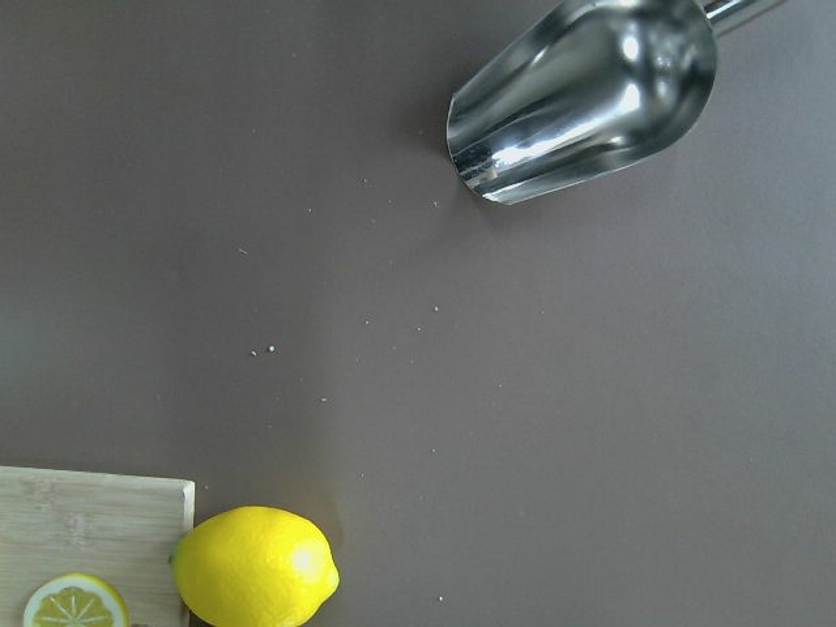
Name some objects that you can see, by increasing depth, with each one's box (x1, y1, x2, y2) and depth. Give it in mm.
1. yellow lemon: [171, 506, 338, 627]; 320 mm
2. metal scoop: [447, 0, 782, 204]; 334 mm
3. wooden cutting board: [0, 466, 195, 627]; 363 mm

